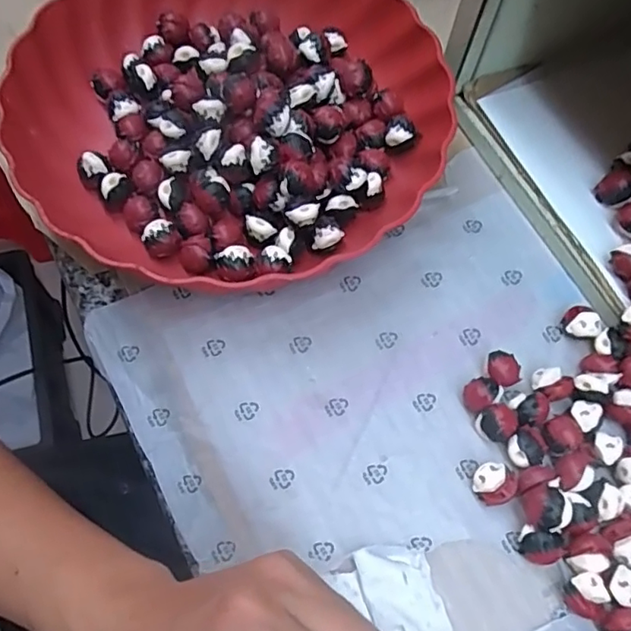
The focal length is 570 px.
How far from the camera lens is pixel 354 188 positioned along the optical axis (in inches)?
12.79

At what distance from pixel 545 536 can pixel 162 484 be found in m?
0.18

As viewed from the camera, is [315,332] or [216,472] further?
[315,332]

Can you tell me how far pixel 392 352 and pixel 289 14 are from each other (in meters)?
0.24

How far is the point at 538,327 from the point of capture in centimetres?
32.2

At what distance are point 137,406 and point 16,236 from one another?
0.91 m

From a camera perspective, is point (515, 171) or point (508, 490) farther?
point (515, 171)

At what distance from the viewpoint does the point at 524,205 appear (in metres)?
0.35

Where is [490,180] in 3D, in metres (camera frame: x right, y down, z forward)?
(0.107, -0.082, 0.364)

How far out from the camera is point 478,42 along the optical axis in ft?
1.13

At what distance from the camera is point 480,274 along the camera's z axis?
1.095 ft

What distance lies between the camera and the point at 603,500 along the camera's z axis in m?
0.27

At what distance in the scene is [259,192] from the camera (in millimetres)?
323

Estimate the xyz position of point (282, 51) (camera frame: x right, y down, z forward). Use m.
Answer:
(-0.020, -0.155, 0.353)

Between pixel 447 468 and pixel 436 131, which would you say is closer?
pixel 447 468

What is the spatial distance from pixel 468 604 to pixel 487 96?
292mm

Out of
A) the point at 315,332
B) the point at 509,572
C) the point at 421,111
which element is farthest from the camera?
the point at 421,111

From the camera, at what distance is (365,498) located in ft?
0.90

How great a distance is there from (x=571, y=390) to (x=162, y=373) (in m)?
0.21

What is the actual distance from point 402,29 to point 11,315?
835 mm

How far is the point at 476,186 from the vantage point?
1.183ft

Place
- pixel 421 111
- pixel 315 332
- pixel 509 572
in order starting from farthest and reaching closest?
pixel 421 111, pixel 315 332, pixel 509 572

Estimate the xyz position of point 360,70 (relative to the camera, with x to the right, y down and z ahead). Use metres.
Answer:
(0.026, -0.142, 0.350)
